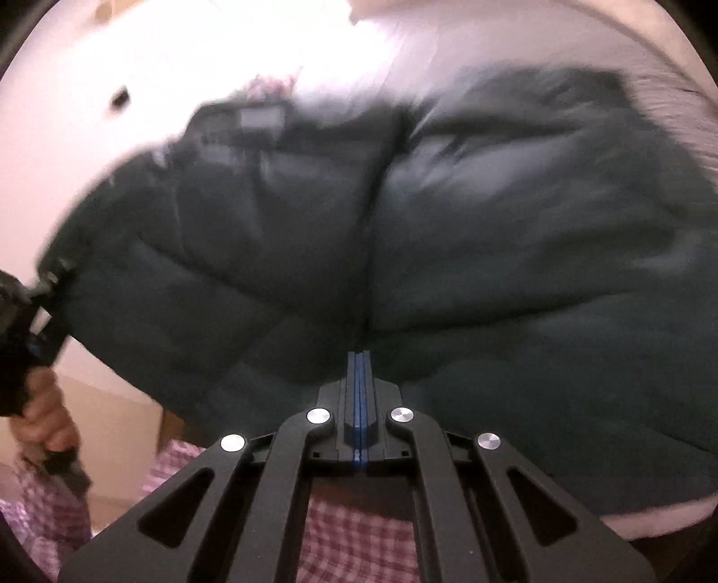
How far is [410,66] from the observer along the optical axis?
1.082ft

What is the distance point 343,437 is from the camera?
74mm

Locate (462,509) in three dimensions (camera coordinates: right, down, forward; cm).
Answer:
(2.2, 4.5, 4.2)

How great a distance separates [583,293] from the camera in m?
0.120

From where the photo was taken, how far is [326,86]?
456 millimetres

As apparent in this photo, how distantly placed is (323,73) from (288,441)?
77.7 cm

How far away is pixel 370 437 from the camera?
74 mm

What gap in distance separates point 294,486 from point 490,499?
0.047 m

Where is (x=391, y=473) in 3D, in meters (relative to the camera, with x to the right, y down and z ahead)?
(0.010, 0.051, 0.066)

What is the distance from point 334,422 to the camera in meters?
0.079

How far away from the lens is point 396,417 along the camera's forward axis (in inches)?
3.05

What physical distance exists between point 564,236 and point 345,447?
0.544ft

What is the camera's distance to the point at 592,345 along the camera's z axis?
109 millimetres

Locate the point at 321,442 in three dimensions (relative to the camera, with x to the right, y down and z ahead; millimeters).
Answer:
(-11, 43, 72)

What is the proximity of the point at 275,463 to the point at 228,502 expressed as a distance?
0.017m

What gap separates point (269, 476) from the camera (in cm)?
5.4
